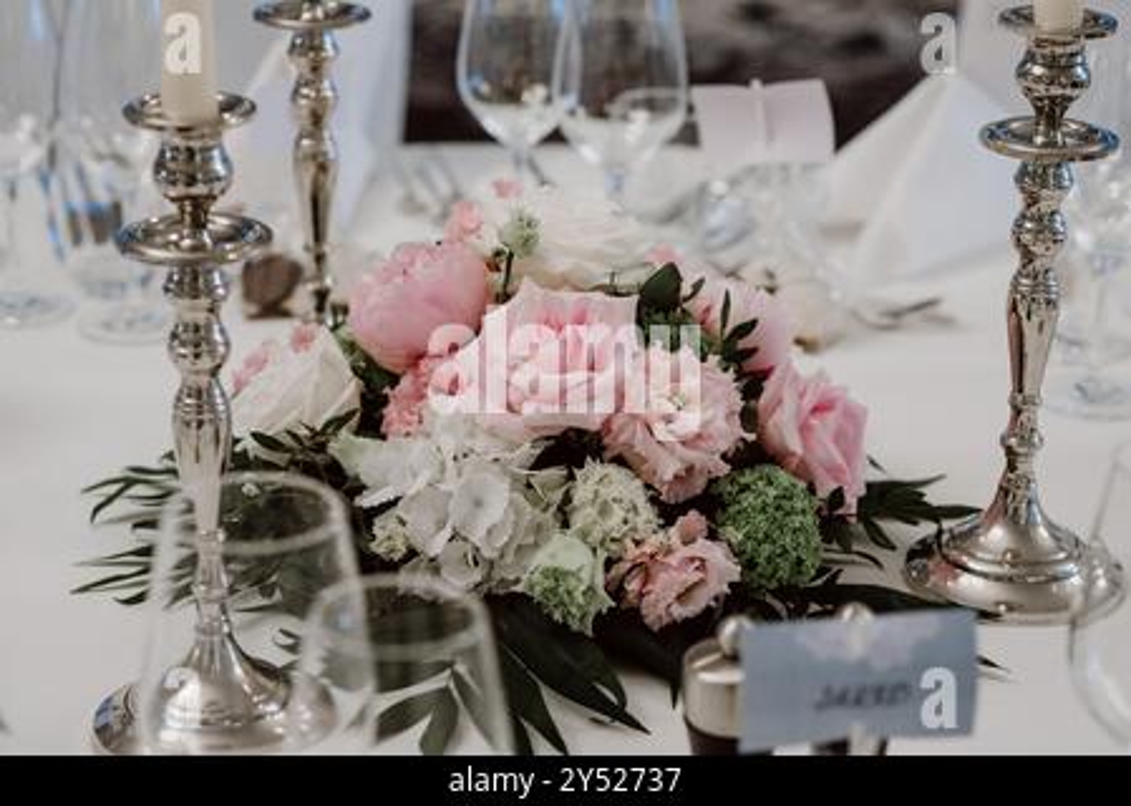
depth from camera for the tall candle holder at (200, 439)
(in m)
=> 1.40
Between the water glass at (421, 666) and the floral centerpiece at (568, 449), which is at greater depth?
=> floral centerpiece
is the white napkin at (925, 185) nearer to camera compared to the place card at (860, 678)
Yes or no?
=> no
